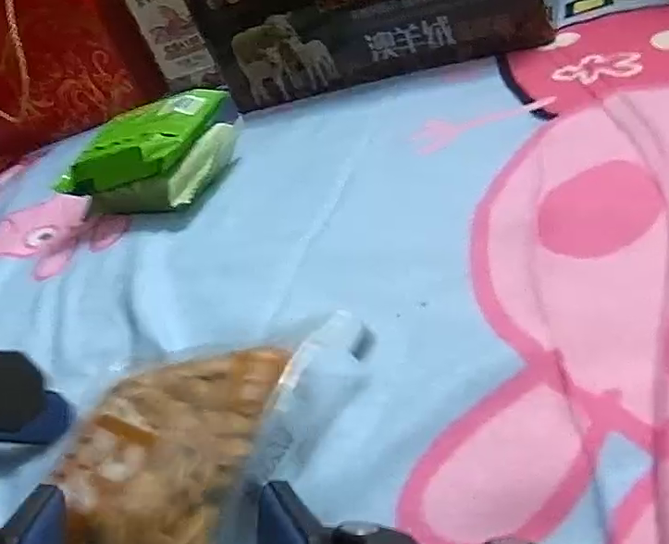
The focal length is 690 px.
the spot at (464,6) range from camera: 0.337 m
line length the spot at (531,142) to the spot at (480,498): 0.151 m
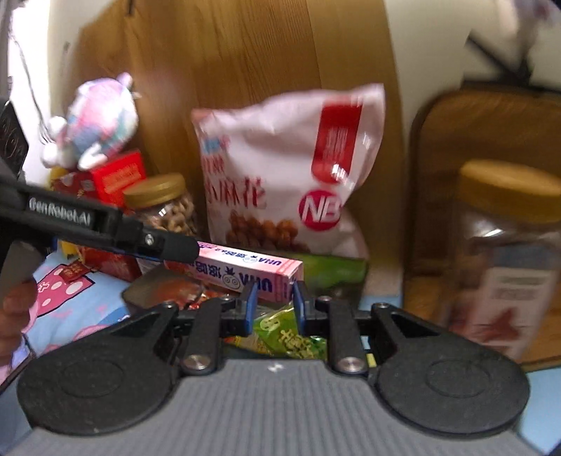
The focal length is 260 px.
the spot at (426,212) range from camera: 0.259 m
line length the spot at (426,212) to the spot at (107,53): 0.609 m
